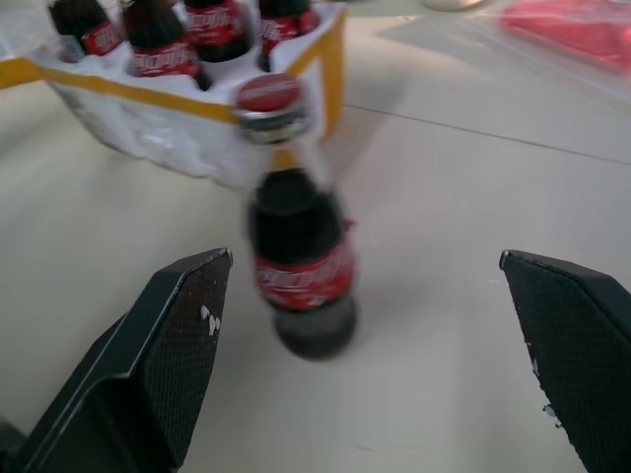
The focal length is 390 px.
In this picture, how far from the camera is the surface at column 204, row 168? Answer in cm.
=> 35.4 centimeters.
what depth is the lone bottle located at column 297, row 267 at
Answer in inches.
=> 6.8 inches.
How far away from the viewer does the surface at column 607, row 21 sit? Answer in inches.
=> 15.8 inches.
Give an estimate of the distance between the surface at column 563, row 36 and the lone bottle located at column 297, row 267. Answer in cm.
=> 45.2 centimeters.
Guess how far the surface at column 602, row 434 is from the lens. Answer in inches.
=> 2.5 inches.
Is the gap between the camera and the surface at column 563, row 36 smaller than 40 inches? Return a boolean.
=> True
